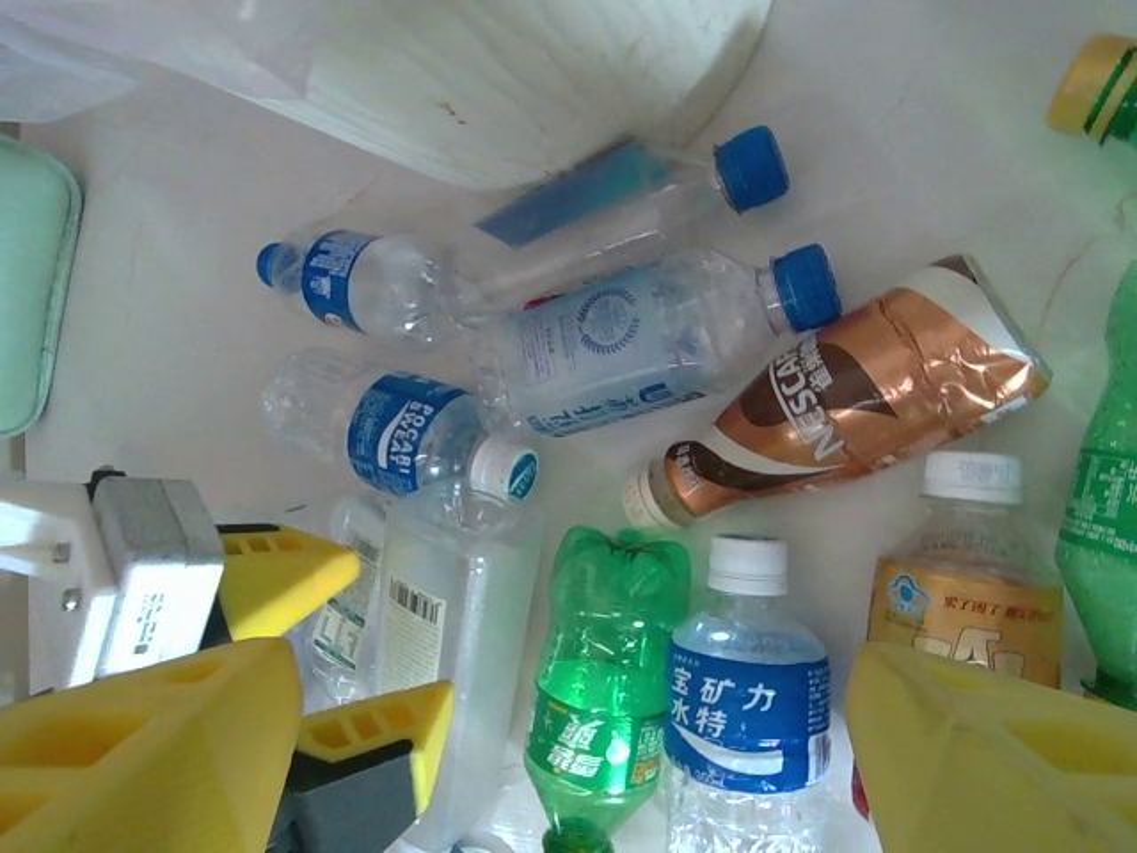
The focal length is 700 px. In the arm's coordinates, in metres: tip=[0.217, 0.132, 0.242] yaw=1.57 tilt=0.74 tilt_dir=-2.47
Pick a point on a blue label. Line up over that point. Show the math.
Blue label: at (748, 729)
Spot straight below the gripper: (841, 549)
Gap right in the picture ≈ -0.024 m
Gap up in the picture ≈ -0.061 m
Picture right, in the arm's axes = (cos(yaw), sin(yaw)) = (cos(1.57), sin(1.57)) = (0.001, 1.000)
Picture up, in the arm's axes = (-sin(yaw), cos(yaw)) = (-1.000, 0.001)
Move = gap right × picture right + gap up × picture up = -0.024 × (0.001, 1.000) + (-0.061) × (-1.000, 0.001) = (0.061, -0.024) m
Target = tip + move = (0.217, 0.132) + (0.061, -0.024) = (0.278, 0.108) m
Length of the move = √(0.061² + (-0.024)²) = 0.066 m
Lined up before moving (within 0.02 m)? 0.066 ≥ 0.02, so no
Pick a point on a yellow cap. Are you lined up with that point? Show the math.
Yellow cap: at (1079, 89)
Spot straight below the gripper: (841, 549)
Gap right in the picture ≈ 0.083 m
Gap up in the picture ≈ 0.154 m
Picture right, in the arm's axes = (cos(yaw), sin(yaw)) = (cos(1.57), sin(1.57)) = (0.001, 1.000)
Picture up, in the arm's axes = (-sin(yaw), cos(yaw)) = (-1.000, 0.001)
Move = gap right × picture right + gap up × picture up = 0.083 × (0.001, 1.000) + 0.154 × (-1.000, 0.001) = (-0.154, 0.083) m
Target = tip + move = (0.217, 0.132) + (-0.154, 0.083) = (0.063, 0.215) m
Length of the move = √((-0.154)² + 0.083²) = 0.175 m
Lined up (within 0.02 m)? 0.175 ≥ 0.02, so no
